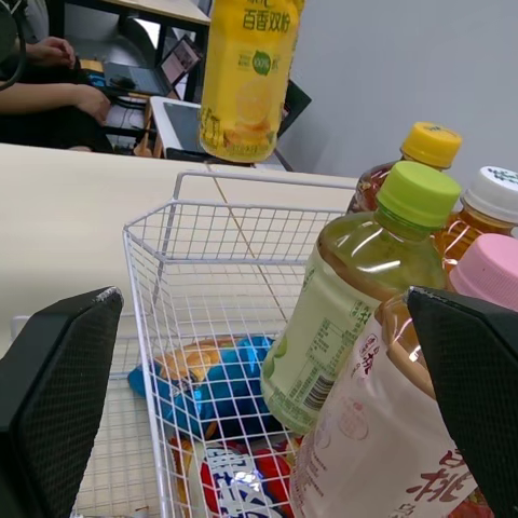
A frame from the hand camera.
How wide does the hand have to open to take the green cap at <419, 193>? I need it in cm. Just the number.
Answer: 2.9
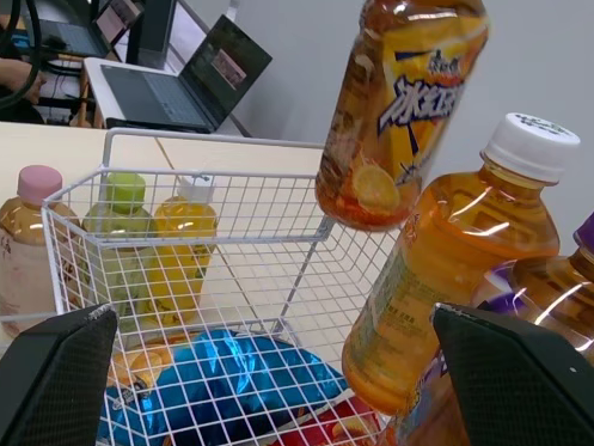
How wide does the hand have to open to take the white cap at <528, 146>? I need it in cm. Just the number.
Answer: 3.0
